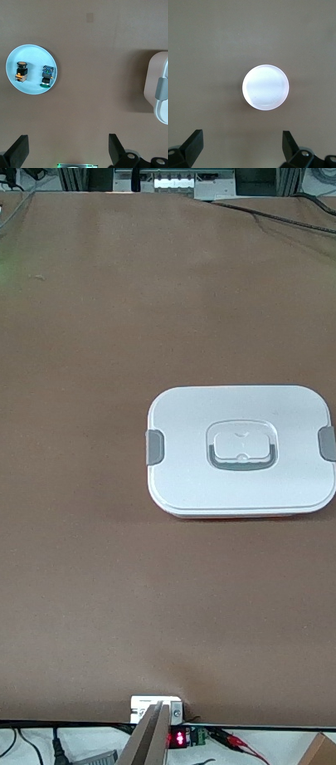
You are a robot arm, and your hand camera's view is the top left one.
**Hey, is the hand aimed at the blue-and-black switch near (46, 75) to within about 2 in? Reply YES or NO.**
NO

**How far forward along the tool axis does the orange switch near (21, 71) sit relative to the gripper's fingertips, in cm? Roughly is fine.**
Estimated 31 cm.

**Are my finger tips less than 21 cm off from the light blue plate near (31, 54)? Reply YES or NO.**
NO

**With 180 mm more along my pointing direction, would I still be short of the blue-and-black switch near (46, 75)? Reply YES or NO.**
YES

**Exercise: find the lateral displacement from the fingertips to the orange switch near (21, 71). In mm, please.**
Something like 187 mm to the left.

